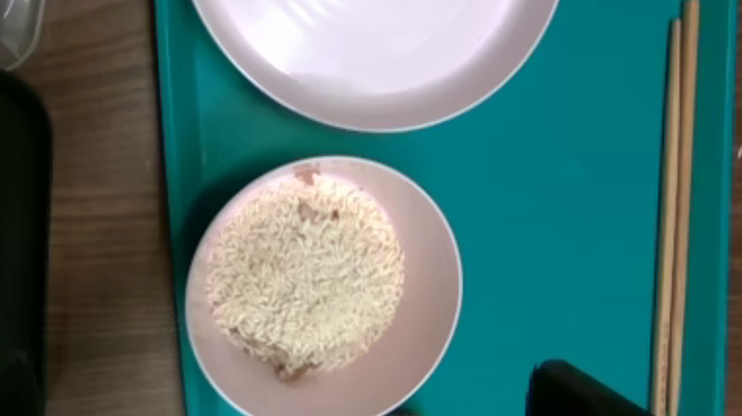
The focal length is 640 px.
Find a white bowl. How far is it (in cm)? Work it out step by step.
Pixel: (336, 401)
Edge pixels: (186, 294), (459, 294)
Apparent size = 459 - 186 = 273 px
True size ~ 12.0 cm
Depth = focal length * true size / apparent size = 640 * 12.0 / 273 = 28.1 cm
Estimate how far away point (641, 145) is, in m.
0.350
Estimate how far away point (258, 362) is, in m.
0.294
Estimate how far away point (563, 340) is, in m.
0.351
